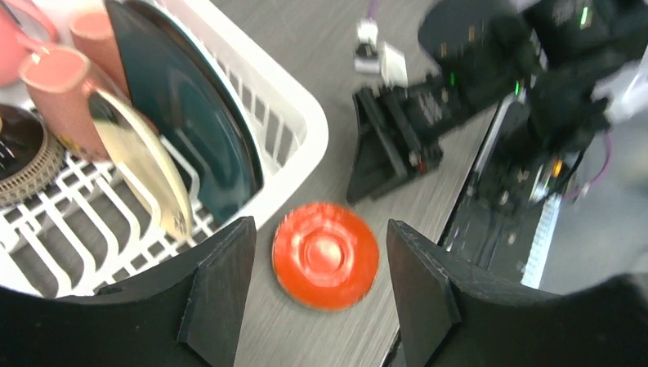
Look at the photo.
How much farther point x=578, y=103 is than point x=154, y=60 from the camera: 84 millimetres.
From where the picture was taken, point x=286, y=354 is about 356 millimetres away.
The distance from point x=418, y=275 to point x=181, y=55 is 217 millimetres.
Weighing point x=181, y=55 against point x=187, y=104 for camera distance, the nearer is point x=181, y=55.
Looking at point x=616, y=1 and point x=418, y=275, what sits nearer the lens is point x=418, y=275.
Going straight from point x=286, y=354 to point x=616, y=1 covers 415 millimetres.
